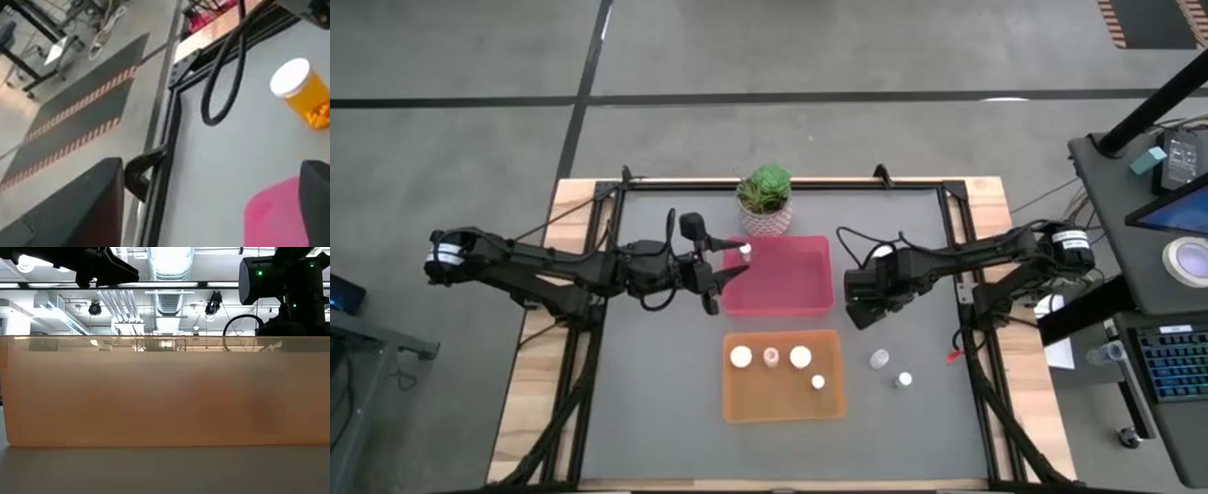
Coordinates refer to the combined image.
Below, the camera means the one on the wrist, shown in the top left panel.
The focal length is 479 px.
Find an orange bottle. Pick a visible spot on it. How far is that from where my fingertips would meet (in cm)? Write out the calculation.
Where the fingertips would meet: pixel (214, 178), depth ≈ 11.0 cm
Orange bottle: pixel (307, 97), depth ≈ 46.3 cm
Ahead = object depth - fingertip depth = 46.3 - 11.0 = 35.3 cm
Right of the fingertips ≈ 12.2 cm
Down from the fingertips ≈ -1.7 cm
Total distance = √(ahead² + right² + down²) = √(35.3² + 12.2² + (-1.7)²) = 37.4 cm
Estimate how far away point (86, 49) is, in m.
4.558
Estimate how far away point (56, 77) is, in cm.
461.0
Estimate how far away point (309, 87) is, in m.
0.458
